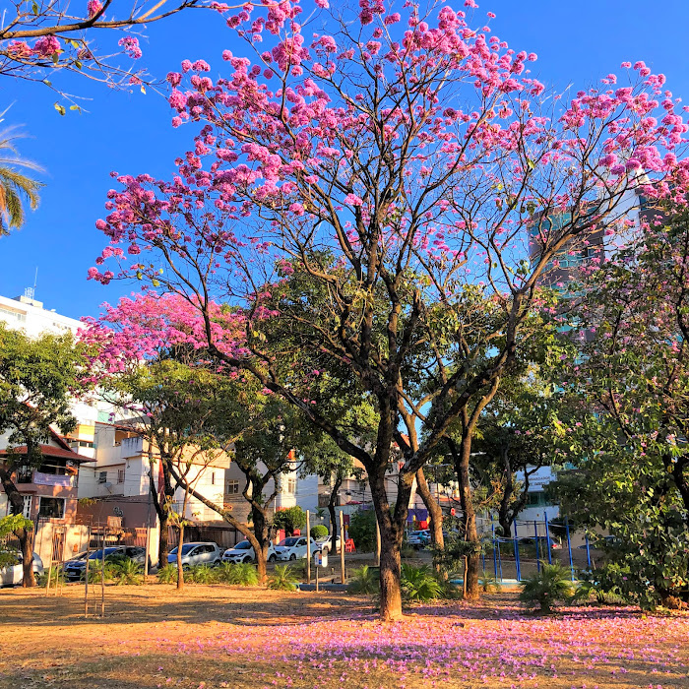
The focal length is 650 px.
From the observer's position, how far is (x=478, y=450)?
31047mm

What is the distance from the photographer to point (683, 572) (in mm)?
9000

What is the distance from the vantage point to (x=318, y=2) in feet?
28.1

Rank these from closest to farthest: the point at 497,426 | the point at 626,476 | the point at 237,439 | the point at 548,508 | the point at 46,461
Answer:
the point at 626,476
the point at 237,439
the point at 497,426
the point at 46,461
the point at 548,508

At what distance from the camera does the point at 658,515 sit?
9.25m

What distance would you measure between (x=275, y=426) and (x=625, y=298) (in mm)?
12636

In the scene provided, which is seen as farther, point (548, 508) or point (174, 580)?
point (548, 508)

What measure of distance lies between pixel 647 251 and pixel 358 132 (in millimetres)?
4865

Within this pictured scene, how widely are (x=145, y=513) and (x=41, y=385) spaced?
59.6 ft

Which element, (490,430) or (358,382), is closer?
(358,382)

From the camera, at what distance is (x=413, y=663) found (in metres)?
6.67

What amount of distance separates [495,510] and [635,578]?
72.8 ft

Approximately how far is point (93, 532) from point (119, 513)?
2.92 metres

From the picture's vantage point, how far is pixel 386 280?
10.5 meters

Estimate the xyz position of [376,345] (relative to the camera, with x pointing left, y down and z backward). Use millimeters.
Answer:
(-594, 27, -12086)

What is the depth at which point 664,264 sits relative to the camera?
1026 centimetres

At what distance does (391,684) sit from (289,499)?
4152cm

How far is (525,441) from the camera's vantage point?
27.7 metres

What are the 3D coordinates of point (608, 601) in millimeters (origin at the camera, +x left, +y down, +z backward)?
(-4619, 4498, -11375)

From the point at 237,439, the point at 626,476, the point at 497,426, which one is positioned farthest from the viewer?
the point at 497,426

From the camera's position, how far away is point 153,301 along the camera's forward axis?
65.0 feet

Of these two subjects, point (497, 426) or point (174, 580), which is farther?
point (497, 426)

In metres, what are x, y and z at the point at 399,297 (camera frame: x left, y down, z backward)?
(-0.93, -0.79, -11.05)
